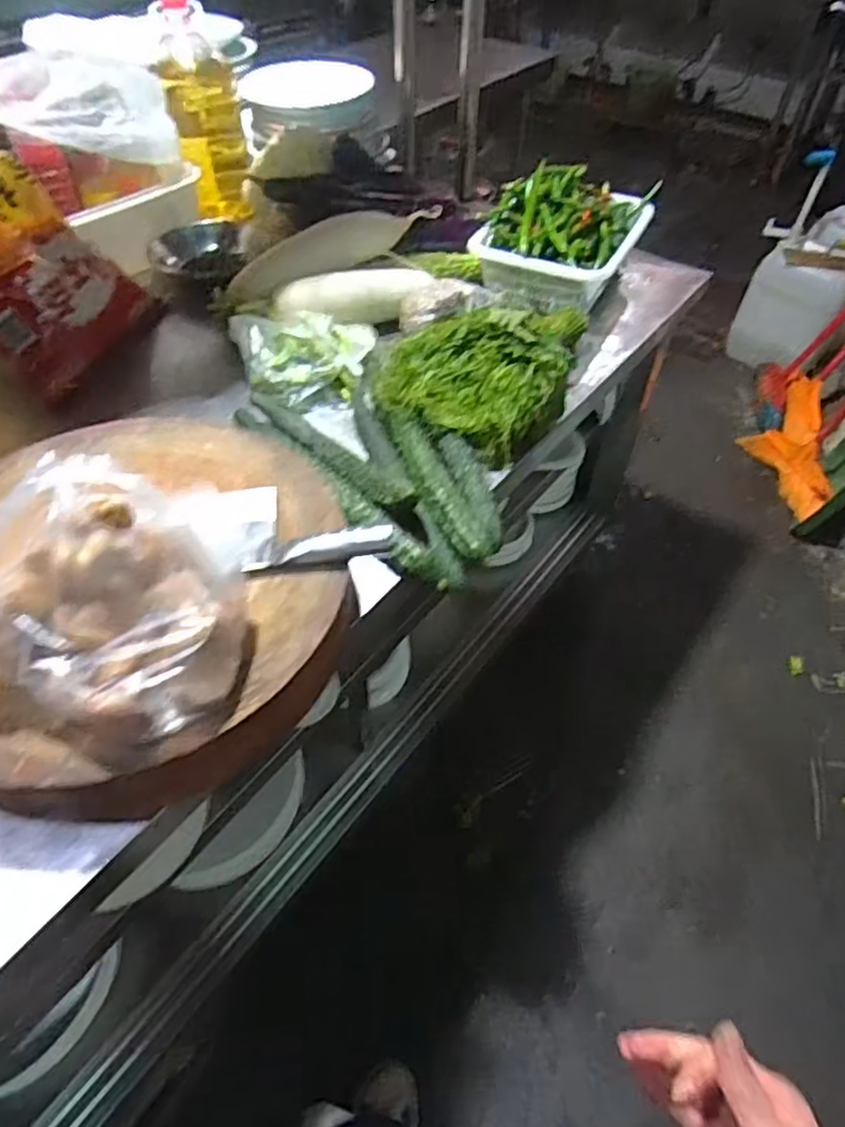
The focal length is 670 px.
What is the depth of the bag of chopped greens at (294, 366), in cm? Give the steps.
Opposite edges: (231, 340), (377, 338)
True size ≈ 20.6 cm
Size in pixels = sqrt((377 - 231)^2 + (340 - 338)^2) = 146 px
Depth = focal length * true size / size in pixels = 670 * 20.6 / 146 = 94.5 cm
